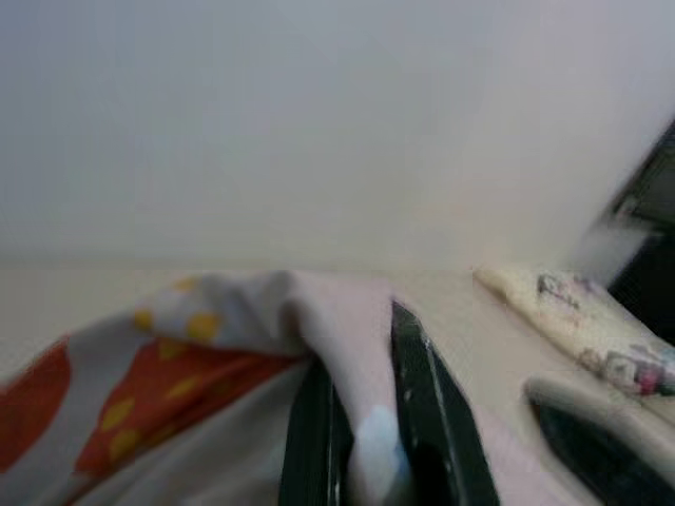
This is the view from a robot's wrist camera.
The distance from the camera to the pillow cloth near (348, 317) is 3.4 in.
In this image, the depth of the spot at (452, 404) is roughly 2.8 in.
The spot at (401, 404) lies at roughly 2.7 in from the camera.
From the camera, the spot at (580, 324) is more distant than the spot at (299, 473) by 45.5 in.
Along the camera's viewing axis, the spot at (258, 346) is 4.1 in out.
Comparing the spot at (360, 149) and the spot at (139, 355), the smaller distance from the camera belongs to the spot at (139, 355).
